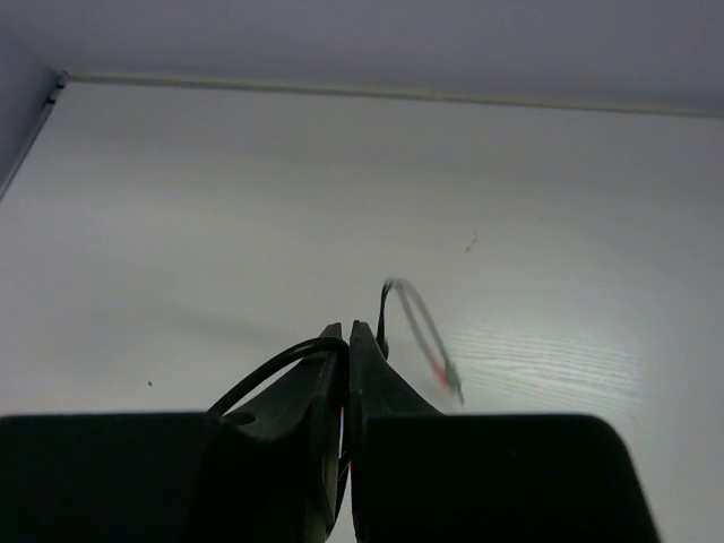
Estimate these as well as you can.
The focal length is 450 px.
From where the camera sits, does the point at (348, 17) lie nearer than the point at (141, 49)? True or false?
True

the point at (695, 279) vs the point at (55, 231), which is further away
point at (55, 231)

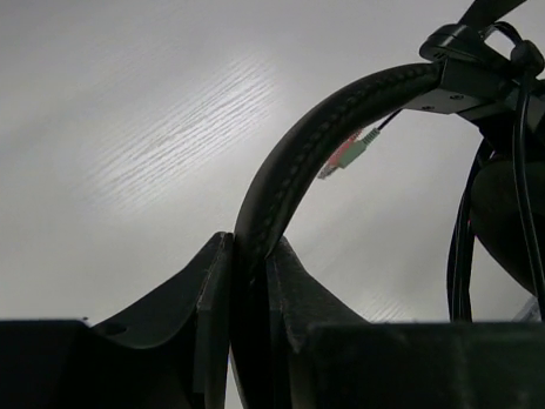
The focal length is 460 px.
From where the camera sits, does the point at (19, 277) lie nearer than the point at (321, 8)? True or false?
True

the point at (356, 1) vs the point at (310, 133), which is further away
point at (356, 1)

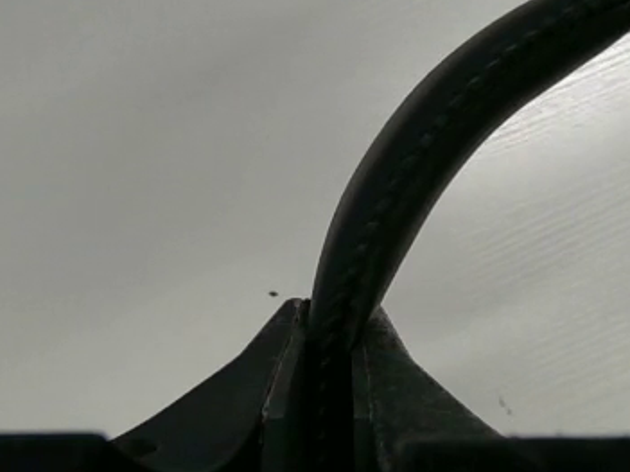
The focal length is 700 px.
From where the camera sits, does the point at (525, 65) lie nearer than the point at (467, 297)? True or false?
True

